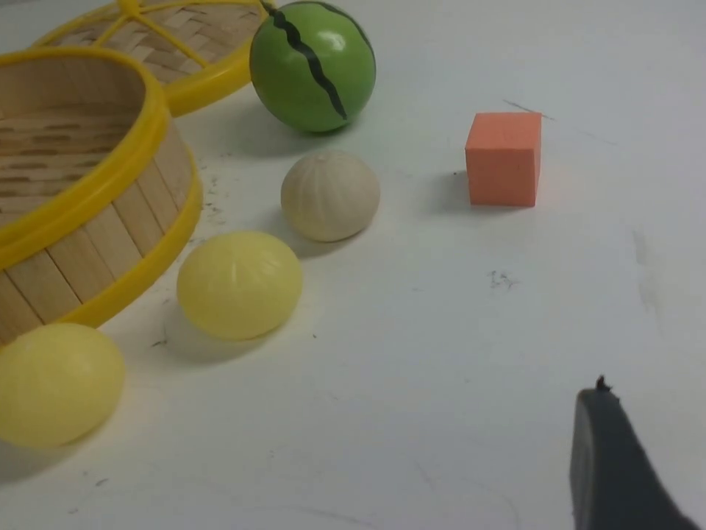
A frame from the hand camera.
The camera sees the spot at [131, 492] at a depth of 0.258 m.
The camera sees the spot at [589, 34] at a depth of 0.449 m.
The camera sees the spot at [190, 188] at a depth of 0.373 m.
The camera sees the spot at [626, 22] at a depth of 0.451 m.
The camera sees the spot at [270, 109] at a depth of 0.401 m.
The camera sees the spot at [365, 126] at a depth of 0.420 m.
